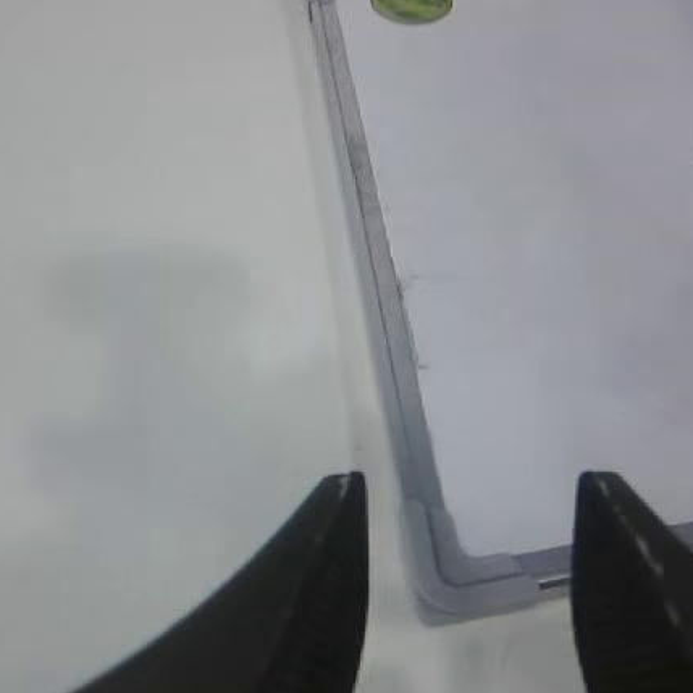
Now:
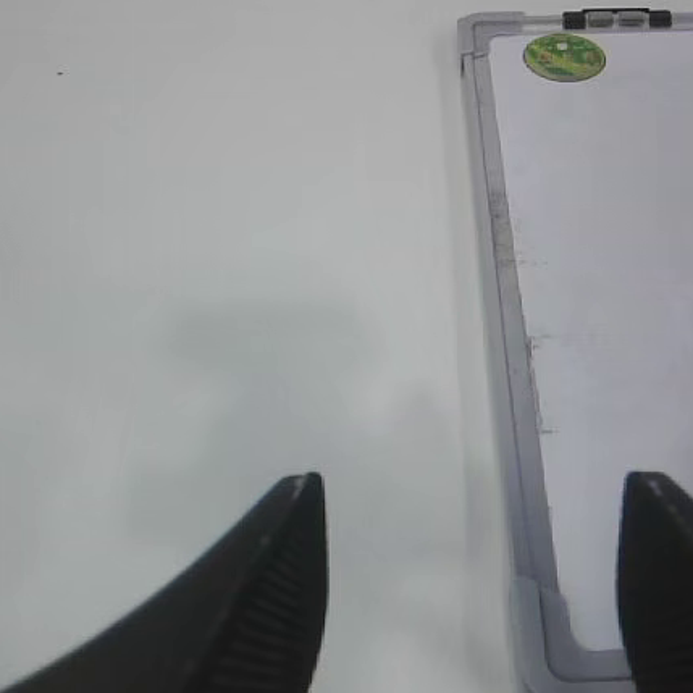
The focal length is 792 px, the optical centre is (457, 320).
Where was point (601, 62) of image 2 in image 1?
[448, 3]
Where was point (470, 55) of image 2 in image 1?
[317, 2]
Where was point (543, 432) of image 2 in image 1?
[420, 367]
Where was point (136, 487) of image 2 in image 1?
[15, 466]
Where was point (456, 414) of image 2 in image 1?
[335, 359]
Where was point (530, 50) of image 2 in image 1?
out of view
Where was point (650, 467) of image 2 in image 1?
[519, 388]
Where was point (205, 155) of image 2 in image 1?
[47, 122]
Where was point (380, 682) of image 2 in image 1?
hidden
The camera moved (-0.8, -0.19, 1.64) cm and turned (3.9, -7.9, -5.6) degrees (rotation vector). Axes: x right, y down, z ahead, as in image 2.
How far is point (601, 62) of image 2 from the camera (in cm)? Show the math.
Match in image 1: (448, 3)
Lens distortion: small
Corrected for the turn = (448, 3) rotated by (-3.9, 7.9, 5.6) degrees = (585, 67)
Parallax in x = 585 - 601 = -16 px
Pixels from centre = 585 - 457 = 128 px
Depth = (focal length × move right - pixels from centre × move ahead) / parallax = (792 × (-0.8) - 128 × 1.64) / (-16) = (-633.6 - 209.92) / (-16) = -843.52 / (-16) = 52.7 cm
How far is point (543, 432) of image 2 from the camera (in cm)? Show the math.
Match in image 1: (420, 367)
Lens distortion: small
Corrected for the turn = (420, 367) rotated by (-3.9, 7.9, 5.6) degrees = (522, 423)
Parallax in x = 522 - 543 = -21 px
Pixels from centre = 522 - 457 = 65 px
Depth = (focal length × move right - pixels from centre × move ahead) / parallax = (792 × (-0.8) - 65 × 1.64) / (-21) = (-633.6 - 106.6) / (-21) = -740.2 / (-21) = 35.2 cm
